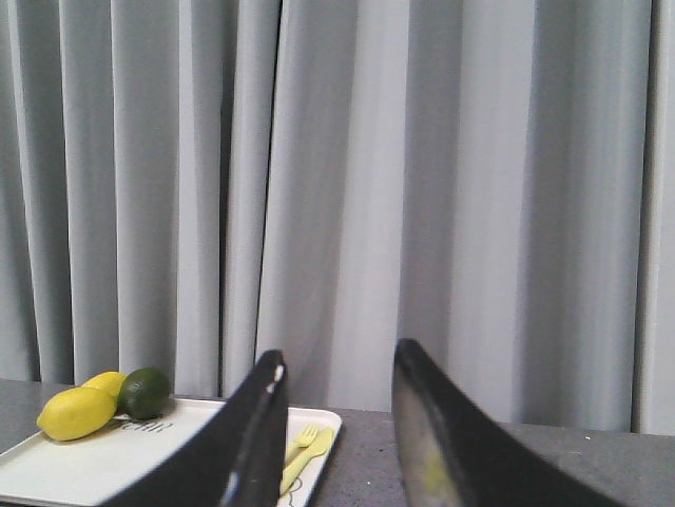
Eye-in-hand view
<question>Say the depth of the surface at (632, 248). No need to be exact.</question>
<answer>I'd estimate 70 cm.</answer>
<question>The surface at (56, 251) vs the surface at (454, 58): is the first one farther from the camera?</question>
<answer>yep</answer>
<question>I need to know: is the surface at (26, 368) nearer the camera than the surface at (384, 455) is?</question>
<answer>nope</answer>
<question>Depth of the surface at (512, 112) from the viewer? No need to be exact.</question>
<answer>It's roughly 73 cm from the lens.</answer>
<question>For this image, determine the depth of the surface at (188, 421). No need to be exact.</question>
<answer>Looks like 72 cm.</answer>
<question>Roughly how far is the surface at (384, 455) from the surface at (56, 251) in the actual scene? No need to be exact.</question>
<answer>Estimated: 64 cm.</answer>
